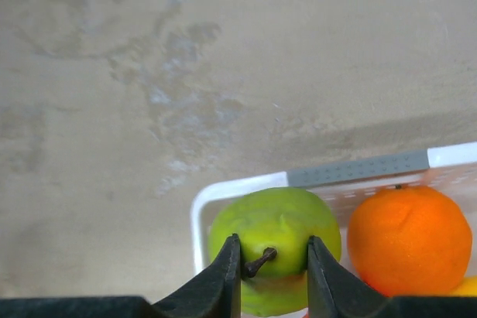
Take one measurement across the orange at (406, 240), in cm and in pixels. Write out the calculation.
Actual size ≈ 7.2 cm
Edges: (347, 242), (472, 238)
Size in pixels = √((472 - 347)² + (242 - 238)²) = 125 px
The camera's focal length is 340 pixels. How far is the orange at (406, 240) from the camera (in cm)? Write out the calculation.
Depth = focal length · actual size / size in pixels = 340 · 7.2 / 125 = 19.6 cm
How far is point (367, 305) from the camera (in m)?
0.076
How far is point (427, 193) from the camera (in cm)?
20.0
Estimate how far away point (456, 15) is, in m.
0.267
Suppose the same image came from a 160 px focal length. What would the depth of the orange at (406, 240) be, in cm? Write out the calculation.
Depth = focal length · actual size / size in pixels = 160 · 7.2 / 125 = 9.2 cm
